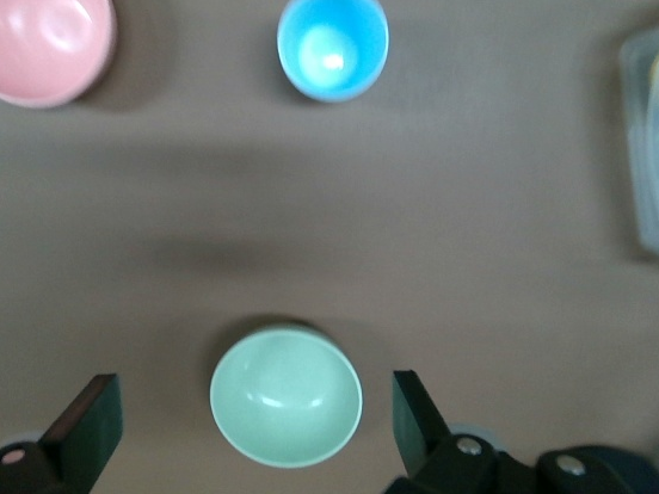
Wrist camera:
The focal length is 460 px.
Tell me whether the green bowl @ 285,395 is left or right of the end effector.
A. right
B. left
A
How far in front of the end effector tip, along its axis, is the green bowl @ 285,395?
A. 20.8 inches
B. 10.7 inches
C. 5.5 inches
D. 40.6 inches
B
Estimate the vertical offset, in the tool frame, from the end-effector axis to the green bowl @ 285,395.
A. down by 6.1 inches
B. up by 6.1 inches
A
